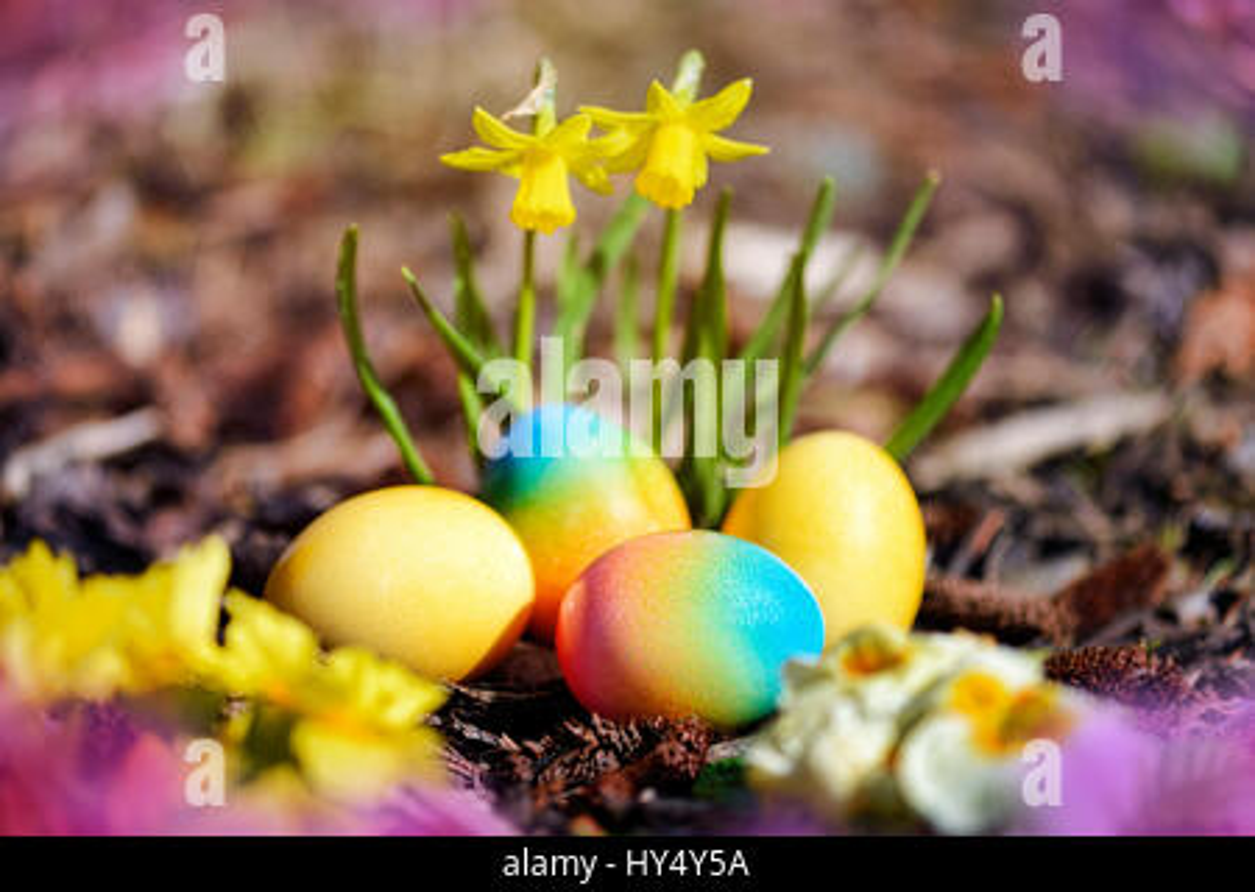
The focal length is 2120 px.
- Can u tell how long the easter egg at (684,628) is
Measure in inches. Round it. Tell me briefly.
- 2 inches end to end.
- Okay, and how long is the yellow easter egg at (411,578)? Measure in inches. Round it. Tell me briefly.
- I'd put the yellow easter egg at (411,578) at 2 inches.
